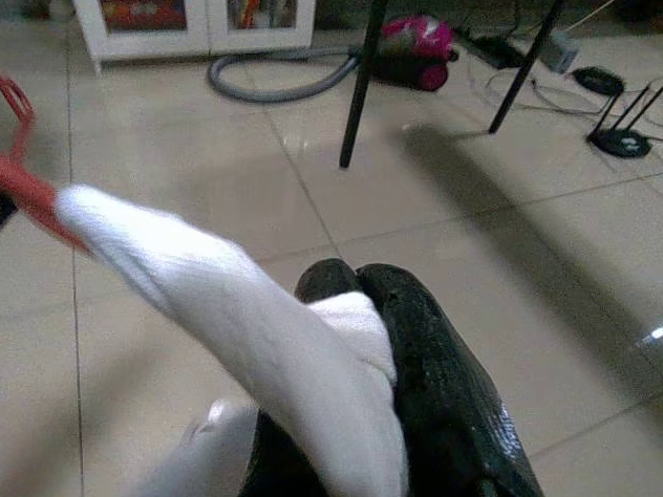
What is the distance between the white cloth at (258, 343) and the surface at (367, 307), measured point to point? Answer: 1.8 cm
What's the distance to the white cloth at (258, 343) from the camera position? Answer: 6.7 cm
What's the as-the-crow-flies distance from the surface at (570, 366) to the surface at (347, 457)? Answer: 93.4 cm
